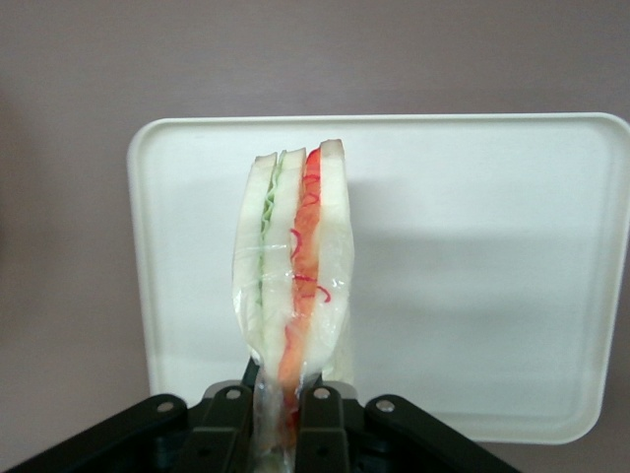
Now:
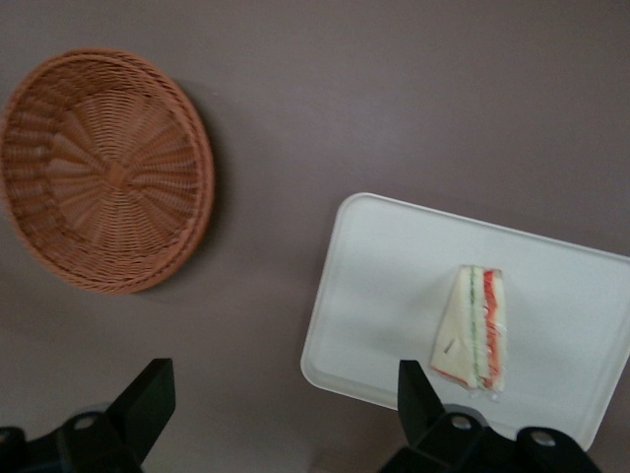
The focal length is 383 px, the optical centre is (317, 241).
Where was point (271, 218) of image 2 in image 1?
[45, 198]
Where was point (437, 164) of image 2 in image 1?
[256, 44]
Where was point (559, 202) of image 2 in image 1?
[459, 54]
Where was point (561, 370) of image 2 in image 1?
[530, 315]
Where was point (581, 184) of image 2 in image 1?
[484, 15]
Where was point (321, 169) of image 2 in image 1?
[90, 103]
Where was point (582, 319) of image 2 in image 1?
[541, 231]
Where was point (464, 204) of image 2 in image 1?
[315, 98]
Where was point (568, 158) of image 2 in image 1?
out of view
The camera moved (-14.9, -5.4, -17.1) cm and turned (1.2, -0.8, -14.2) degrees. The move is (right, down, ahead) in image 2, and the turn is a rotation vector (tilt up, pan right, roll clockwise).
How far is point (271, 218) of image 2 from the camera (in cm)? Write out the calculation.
Same point in image 1: (45, 198)
Lens distortion: small
Corrected for the turn = (45, 198) rotated by (-1.2, 0.8, 14.2) degrees = (71, 143)
Shift in x = 71 - 271 = -200 px
Pixels from centre = 71 - 317 = -246 px
Depth = (focal length × move right - pixels from centre × move ahead) / shift = (383 × (-14.9) - (-246) × (-17.1)) / (-200) = (-5706.7 - 4206.6) / (-200) = -9913.3 / (-200) = 49.6 cm
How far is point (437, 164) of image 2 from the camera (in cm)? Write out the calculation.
Same point in image 1: (256, 44)
Lens distortion: small
Corrected for the turn = (256, 44) rotated by (-1.2, 0.8, 14.2) degrees = (311, 46)
Shift in x = 311 - 437 = -126 px
Pixels from centre = 311 - 317 = -6 px
Depth = (focal length × move right - pixels from centre × move ahead) / shift = (383 × (-14.9) - (-6) × (-17.1)) / (-126) = (-5706.7 - 102.6) / (-126) = -5809.3 / (-126) = 46.1 cm
